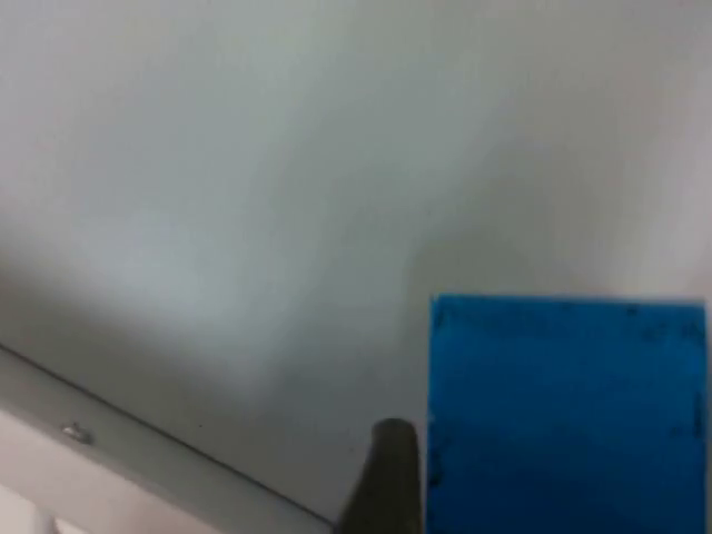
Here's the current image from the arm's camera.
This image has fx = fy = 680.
Quick one: depth of pixel (x=376, y=483)?
A: 9.5 centimetres B: 19.3 centimetres
A
Quick one: depth of pixel (x=337, y=239)?
A: 11.4 centimetres B: 17.1 centimetres
B
Quick one: depth of pixel (x=318, y=203)?
A: 27.9 centimetres B: 6.7 centimetres C: 10.7 centimetres D: 17.3 centimetres
D
Tell me how far it is between pixel (x=318, y=203) and pixel (x=376, y=483).
A: 42.3 centimetres B: 9.3 centimetres C: 4.4 centimetres D: 19.9 centimetres
B
